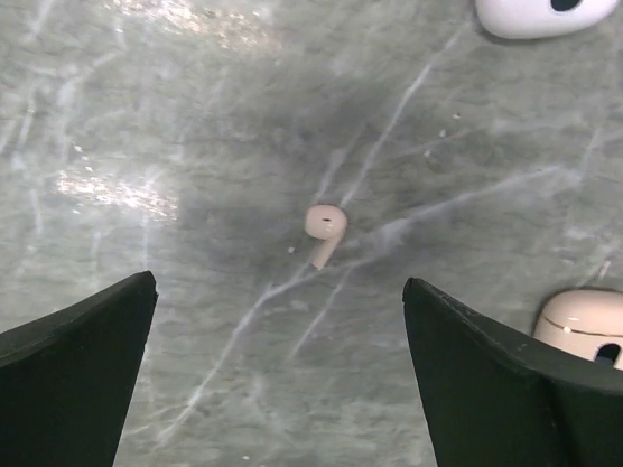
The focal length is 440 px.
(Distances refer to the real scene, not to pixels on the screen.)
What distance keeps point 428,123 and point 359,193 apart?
0.138 feet

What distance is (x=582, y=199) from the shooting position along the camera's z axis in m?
0.210

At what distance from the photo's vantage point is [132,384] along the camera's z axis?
131 millimetres

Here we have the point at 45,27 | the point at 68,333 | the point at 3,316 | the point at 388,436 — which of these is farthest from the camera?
the point at 388,436

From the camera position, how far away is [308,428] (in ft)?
0.783

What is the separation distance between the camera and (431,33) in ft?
0.590

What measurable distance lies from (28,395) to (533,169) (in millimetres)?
206

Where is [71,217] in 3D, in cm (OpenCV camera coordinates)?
(-10.7, -0.7, 19.0)

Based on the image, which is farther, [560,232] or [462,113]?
[560,232]

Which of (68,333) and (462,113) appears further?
(462,113)

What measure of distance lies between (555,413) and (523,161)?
0.162 meters

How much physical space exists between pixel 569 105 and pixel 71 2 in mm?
211

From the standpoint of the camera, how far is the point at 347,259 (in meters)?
0.208

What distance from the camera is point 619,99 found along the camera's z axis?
0.196 m

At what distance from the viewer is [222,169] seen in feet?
0.622

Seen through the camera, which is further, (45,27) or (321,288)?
(321,288)

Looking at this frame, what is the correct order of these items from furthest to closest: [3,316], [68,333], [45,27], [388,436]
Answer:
[388,436] > [3,316] > [45,27] > [68,333]

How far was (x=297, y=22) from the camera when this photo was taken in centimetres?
17.4

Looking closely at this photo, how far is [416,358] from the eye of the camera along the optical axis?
0.441 feet

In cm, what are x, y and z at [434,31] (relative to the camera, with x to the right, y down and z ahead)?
(5.0, -8.2, 18.0)

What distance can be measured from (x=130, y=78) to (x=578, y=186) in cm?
20.5

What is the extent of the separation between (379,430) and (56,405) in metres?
0.194

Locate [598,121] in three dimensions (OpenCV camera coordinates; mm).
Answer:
(128, -50, 198)
